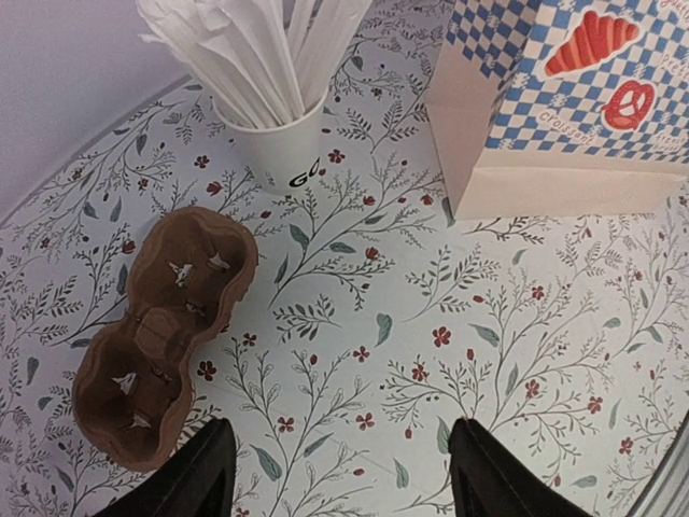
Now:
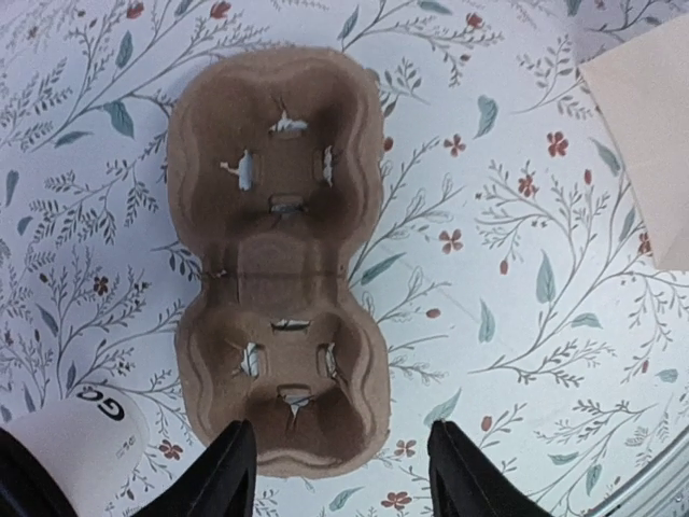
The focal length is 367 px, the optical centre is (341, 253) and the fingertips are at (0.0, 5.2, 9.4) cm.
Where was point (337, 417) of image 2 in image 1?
out of view
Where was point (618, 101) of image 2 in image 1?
[489, 290]
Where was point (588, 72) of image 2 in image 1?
[464, 272]
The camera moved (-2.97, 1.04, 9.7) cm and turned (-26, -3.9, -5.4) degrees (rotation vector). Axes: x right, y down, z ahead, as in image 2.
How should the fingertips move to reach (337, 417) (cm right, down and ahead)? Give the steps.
Match in image 1: out of view, so can't triangulate
Depth by eye ≈ 19.2 cm
Right of the camera ≈ -0.2 cm
Down from the camera ≈ 9.2 cm
Offset = (right, down, depth) − fingertips = (-0.2, 9.2, 19.2) − (0.0, 5.2, 9.4) = (-0.2, 4.0, 9.8) cm
Between the fingers? no
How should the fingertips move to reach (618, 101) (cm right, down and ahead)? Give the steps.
Match in image 1: (489, 290)
Lens distortion: too large to triangulate
Depth by eye ≈ 17.6 cm
Right of the camera ≈ 17.9 cm
Down from the camera ≈ -9.8 cm
Offset = (right, down, depth) − fingertips = (17.9, -9.8, 17.6) − (0.0, 5.2, 9.4) = (17.9, -15.0, 8.2) cm
Between the fingers? no
